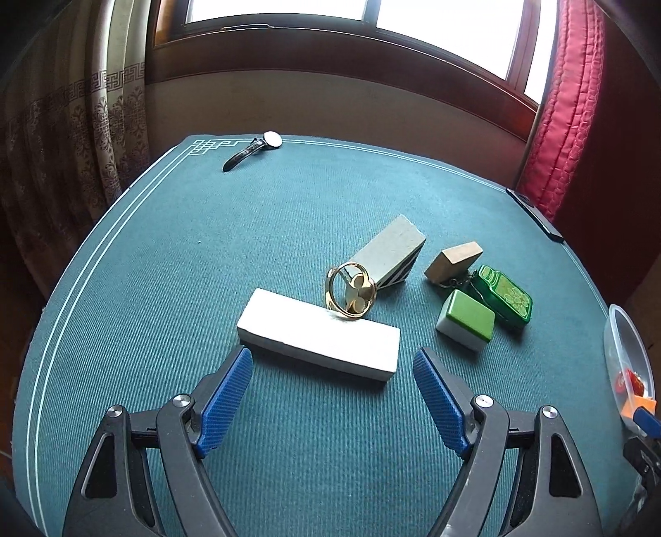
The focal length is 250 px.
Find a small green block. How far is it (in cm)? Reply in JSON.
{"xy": [467, 312], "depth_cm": 15.7}
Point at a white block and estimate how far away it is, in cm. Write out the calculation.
Location: (290, 327)
Opposite edges: (242, 313), (397, 357)
Apparent size = √((397 − 242)² + (357 − 313)²) = 161 px
Actual size ≈ 9.0 cm
Depth = focal length × actual size / apparent size = 250 × 9.0 / 161 = 14.0 cm
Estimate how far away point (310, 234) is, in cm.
21.3
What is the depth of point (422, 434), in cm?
11.8
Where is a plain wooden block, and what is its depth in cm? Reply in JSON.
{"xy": [453, 262], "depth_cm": 17.2}
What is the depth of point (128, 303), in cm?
13.9
